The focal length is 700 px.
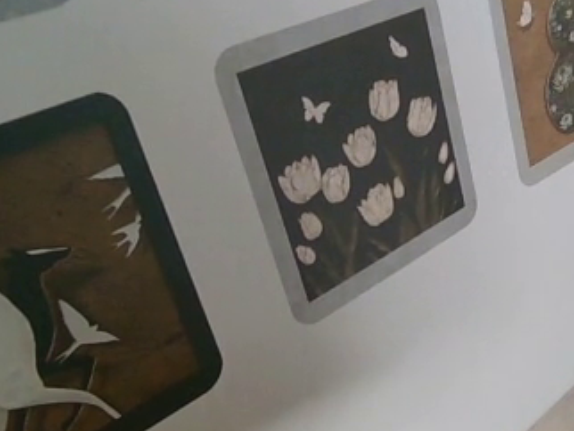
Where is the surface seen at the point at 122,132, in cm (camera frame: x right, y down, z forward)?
(-1.8, -0.9, 8.0)

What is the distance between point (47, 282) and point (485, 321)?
0.241 feet

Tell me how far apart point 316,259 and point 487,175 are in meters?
0.04

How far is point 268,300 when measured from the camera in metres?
0.09

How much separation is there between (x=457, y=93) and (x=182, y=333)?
0.184 feet

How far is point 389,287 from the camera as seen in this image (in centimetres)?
10.5

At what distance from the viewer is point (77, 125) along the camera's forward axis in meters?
0.08

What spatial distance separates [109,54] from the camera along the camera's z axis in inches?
3.10

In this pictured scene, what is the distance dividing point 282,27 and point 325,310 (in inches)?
1.54

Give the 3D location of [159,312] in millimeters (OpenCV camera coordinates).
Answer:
(-15, 12, 85)

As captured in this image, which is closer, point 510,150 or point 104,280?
point 104,280

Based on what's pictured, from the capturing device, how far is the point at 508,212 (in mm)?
118

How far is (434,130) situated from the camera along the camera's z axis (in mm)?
106

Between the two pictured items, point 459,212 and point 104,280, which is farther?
point 459,212

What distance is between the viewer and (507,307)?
0.397ft

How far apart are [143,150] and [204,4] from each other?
0.74 inches

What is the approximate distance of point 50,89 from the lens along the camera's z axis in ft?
0.25

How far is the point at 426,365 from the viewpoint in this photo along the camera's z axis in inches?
4.38

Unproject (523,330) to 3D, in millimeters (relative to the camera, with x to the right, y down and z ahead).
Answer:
(44, 21, 125)

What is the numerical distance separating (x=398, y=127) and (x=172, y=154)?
3.6cm

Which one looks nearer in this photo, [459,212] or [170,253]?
[170,253]
